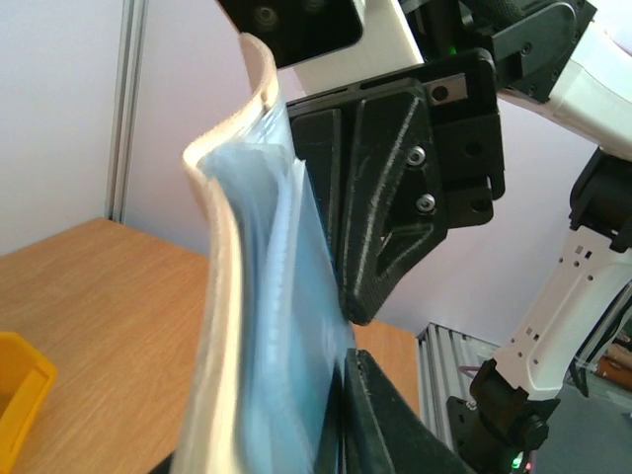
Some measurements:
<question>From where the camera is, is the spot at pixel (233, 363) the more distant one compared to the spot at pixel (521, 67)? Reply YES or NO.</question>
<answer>NO</answer>
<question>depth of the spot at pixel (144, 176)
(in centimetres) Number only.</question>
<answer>82.0</answer>
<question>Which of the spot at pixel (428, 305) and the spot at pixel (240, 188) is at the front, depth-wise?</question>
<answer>spot at pixel (240, 188)</answer>
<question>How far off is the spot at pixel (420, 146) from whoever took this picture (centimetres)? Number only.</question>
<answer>13.9</answer>
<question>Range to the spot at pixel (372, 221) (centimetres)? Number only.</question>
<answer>11.6</answer>
